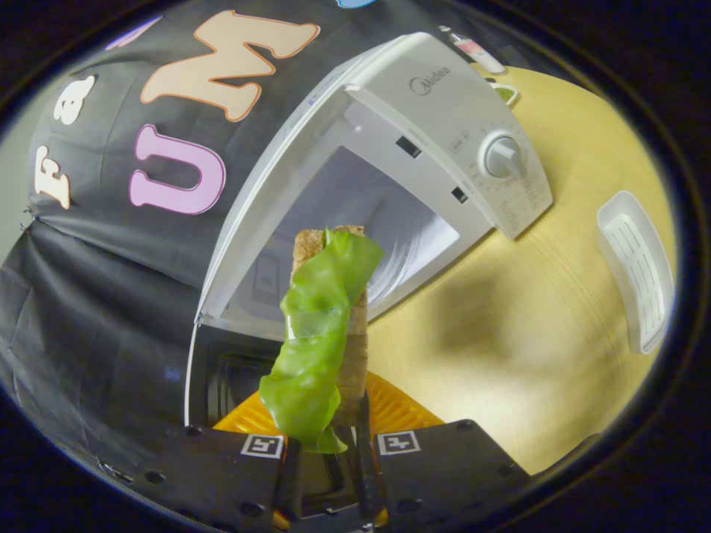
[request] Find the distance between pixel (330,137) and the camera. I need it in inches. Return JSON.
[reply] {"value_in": 5.7}
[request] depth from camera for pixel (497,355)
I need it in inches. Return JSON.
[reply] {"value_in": 8.3}
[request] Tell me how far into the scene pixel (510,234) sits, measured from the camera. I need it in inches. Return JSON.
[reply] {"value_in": 8.7}
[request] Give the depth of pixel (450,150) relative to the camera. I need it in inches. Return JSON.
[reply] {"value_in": 5.4}
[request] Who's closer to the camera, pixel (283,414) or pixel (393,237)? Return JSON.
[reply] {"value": "pixel (283,414)"}
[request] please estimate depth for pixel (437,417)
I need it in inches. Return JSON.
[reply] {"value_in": 3.1}
